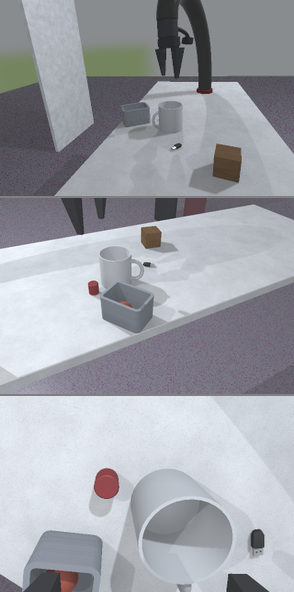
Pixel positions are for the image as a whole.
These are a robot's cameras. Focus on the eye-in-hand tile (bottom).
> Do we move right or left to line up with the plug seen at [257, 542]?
Right.
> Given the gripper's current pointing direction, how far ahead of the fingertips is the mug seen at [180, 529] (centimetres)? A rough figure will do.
About 18 cm.
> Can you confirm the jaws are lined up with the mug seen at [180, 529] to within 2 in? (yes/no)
No.
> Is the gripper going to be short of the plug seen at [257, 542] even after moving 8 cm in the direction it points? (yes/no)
Yes.
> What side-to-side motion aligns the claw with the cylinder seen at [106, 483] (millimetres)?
Left by 28 mm.
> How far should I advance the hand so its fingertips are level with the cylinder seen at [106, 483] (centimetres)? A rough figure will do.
About 15 cm.
